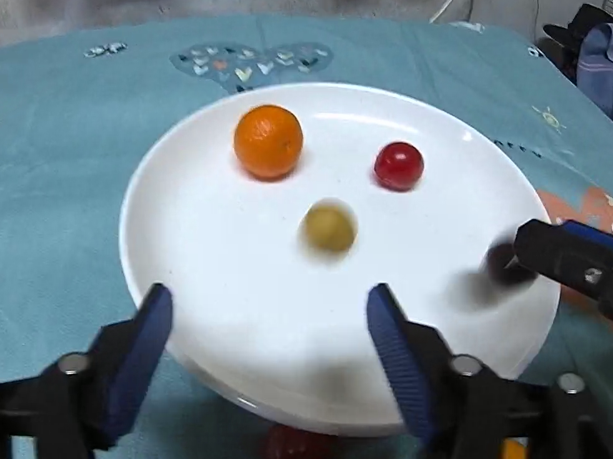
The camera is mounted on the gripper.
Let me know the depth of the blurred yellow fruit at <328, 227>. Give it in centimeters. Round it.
19 centimeters.

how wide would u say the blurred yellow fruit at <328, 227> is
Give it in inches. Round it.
1 inch.

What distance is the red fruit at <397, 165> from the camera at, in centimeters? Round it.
24 centimeters.

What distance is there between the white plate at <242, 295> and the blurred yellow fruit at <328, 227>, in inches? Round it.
2 inches.

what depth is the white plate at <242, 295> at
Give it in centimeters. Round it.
19 centimeters.

